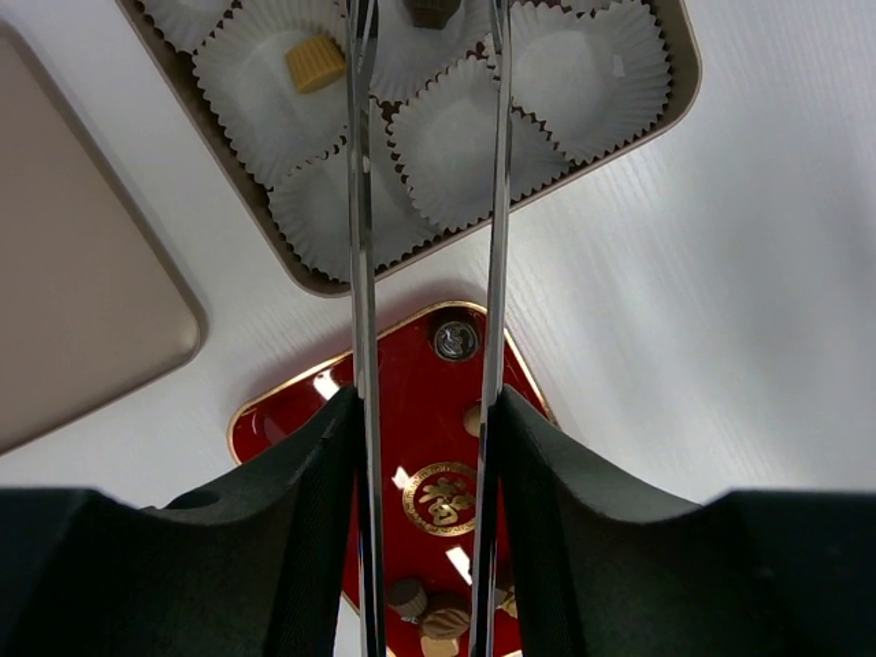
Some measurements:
The horizontal offset in the image from the tool tip to the gold emblem at (440, 493) is 0.4 centimetres right.
From the fingertips, the distance to the red tray at (427, 390) comes to 15.8 centimetres.
Along the tool axis, the gold emblem at (440, 493) sits beyond the tool tip by 5.4 centimetres.
